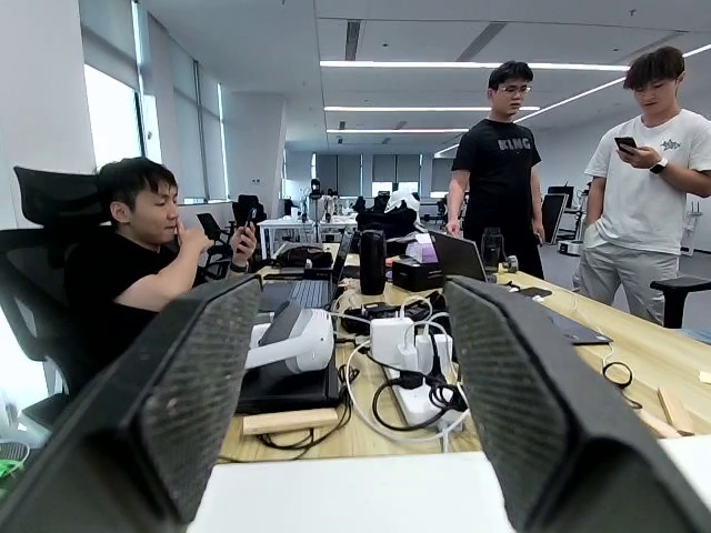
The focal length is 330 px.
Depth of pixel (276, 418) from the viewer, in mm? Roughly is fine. 472 mm.
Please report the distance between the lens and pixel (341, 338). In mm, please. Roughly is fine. 755 mm.
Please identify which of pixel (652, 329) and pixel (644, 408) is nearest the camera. Pixel (644, 408).
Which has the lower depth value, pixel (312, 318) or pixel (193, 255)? Pixel (312, 318).
